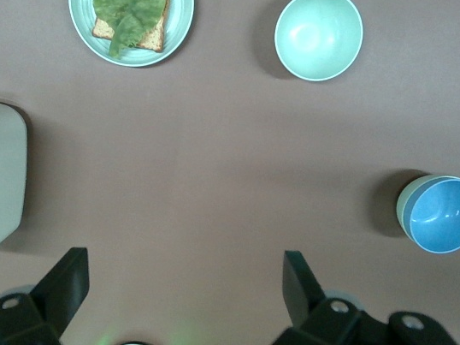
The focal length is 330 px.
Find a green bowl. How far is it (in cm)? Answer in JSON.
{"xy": [319, 32], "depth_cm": 54.2}
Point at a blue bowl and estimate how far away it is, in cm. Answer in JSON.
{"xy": [437, 207], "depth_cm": 60.4}
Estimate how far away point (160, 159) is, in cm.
60.5
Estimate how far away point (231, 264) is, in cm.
65.3
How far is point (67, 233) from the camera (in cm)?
63.8
